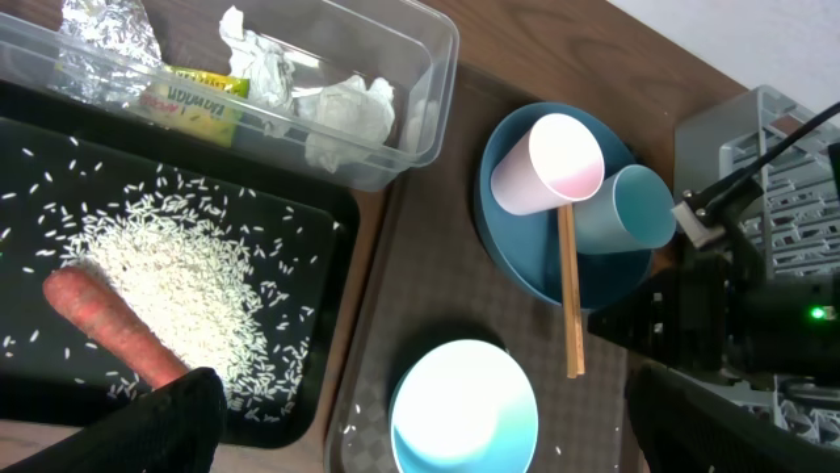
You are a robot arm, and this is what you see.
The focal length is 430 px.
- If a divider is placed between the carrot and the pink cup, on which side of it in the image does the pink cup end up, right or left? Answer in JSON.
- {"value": "right"}
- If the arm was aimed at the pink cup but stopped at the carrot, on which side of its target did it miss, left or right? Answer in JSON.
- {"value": "left"}
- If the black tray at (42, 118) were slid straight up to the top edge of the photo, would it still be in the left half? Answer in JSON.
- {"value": "yes"}
